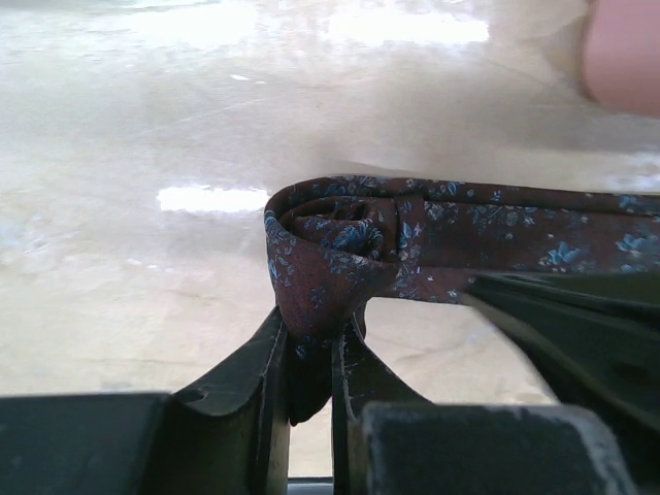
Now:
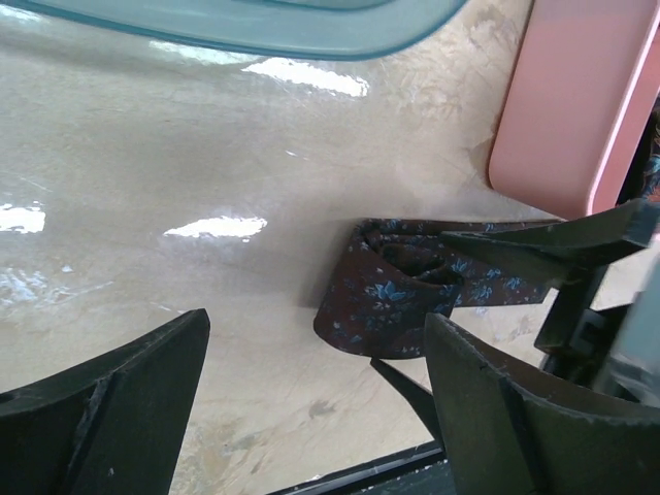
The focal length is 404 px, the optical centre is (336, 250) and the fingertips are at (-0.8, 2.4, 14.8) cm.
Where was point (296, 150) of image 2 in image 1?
[246, 72]
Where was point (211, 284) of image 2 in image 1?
[178, 238]
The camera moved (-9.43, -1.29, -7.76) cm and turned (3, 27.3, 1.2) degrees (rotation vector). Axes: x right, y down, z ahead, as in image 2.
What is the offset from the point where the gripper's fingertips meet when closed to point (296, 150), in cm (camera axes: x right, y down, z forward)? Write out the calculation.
Same point in image 1: (246, 72)
Lens distortion: small
With the camera's turn undone = (246, 72) rotated by (-3, -27.3, -1.2) degrees = (0, 58)
Disparity in x = 0 - 296 = -296 px
Pixels from centre = 0 - 336 = -336 px
Depth = (focal length × move right - pixels from centre × move ahead) / disparity = (404 × (-9.43) - (-336) × (-7.76)) / (-296) = (-3809.72 - 2607.36) / (-296) = -6417.08 / (-296) = 21.7 cm
Right of the camera = (x - centre x) × depth / focal length = (296 - 336) × 21.7 / 404 = -2.1 cm
Down from the camera = (y - centre y) × depth / focal length = (150 - 250) × 21.7 / 404 = -5.4 cm
From the fingertips = (right, down, depth) - fingertips = (-2.1, -5.4, 21.7) - (-0.8, 2.4, 14.8) = (-1.3, -7.8, 6.9) cm
Between the fingers? no
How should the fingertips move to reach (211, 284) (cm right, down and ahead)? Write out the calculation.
Same point in image 1: (178, 238)
Lens distortion: small
With the camera's turn undone = (178, 238) rotated by (-3, -27.3, -1.2) degrees = (-123, 266)
Disparity in x = -123 - 211 = -334 px
Pixels from centre = -123 - 336 = -459 px
Depth = (focal length × move right - pixels from centre × move ahead) / disparity = (404 × (-9.43) - (-459) × (-7.76)) / (-334) = (-3809.72 - 3561.84) / (-334) = -7371.56 / (-334) = 22.1 cm
Right of the camera = (x - centre x) × depth / focal length = (211 - 336) × 22.1 / 404 = -6.8 cm
Down from the camera = (y - centre y) × depth / focal length = (284 - 250) × 22.1 / 404 = 1.9 cm
From the fingertips = (right, down, depth) - fingertips = (-6.8, 1.9, 22.1) - (-0.8, 2.4, 14.8) = (-6.0, -0.5, 7.3) cm
Between the fingers? no
